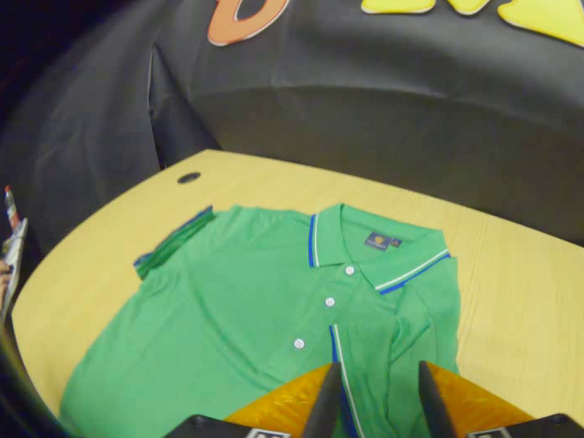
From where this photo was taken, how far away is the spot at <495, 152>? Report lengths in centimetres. 28.5
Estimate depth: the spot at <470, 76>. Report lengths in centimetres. 24.8
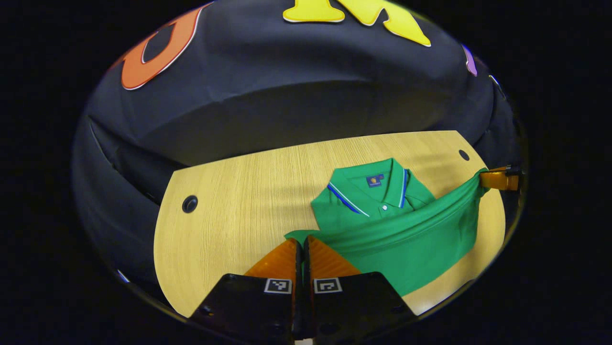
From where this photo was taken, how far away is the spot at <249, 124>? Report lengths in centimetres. 29.6
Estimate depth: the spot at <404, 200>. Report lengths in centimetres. 25.3
